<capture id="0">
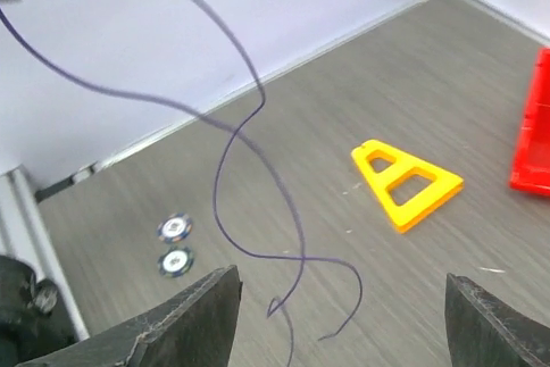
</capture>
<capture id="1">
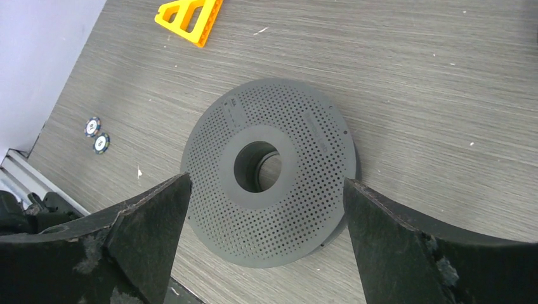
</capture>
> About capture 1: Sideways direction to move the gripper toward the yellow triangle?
Left
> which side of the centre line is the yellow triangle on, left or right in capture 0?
Right
